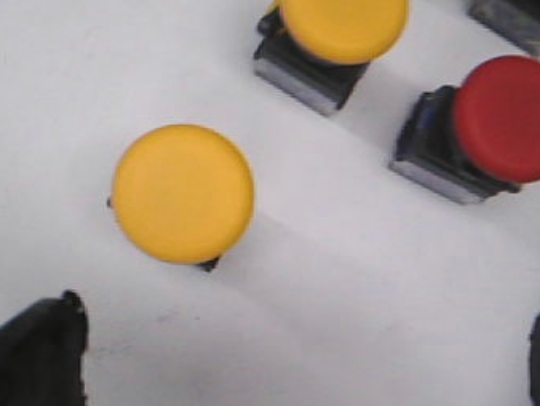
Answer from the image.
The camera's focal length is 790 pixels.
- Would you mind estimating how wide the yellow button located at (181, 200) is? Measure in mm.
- About 37 millimetres across.
